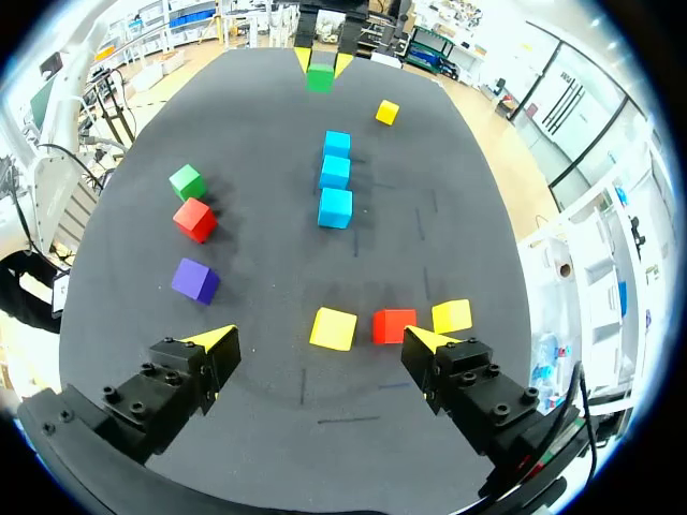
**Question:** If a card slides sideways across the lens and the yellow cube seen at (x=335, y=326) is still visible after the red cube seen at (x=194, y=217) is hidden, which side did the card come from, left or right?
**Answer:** left

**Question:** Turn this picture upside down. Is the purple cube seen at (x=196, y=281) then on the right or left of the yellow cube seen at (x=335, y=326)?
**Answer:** right

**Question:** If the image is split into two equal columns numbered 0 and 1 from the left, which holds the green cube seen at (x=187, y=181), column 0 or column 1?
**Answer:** column 0

